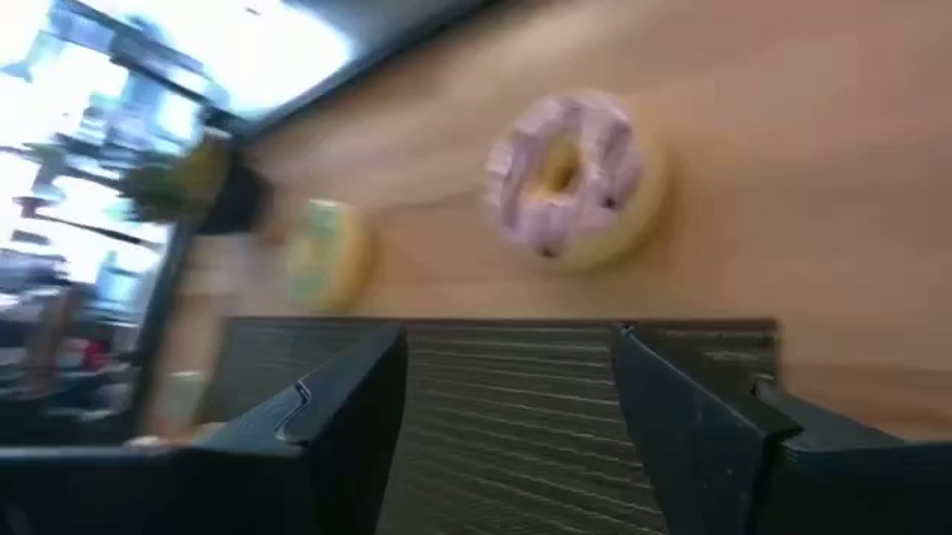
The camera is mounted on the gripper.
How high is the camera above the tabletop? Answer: 18.9 centimetres
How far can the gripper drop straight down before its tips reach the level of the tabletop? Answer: 10.0 centimetres
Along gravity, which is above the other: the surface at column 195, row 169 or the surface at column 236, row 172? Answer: the surface at column 195, row 169
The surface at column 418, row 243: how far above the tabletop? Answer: 0.0 centimetres
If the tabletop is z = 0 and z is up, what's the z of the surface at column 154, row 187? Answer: 8.8 centimetres
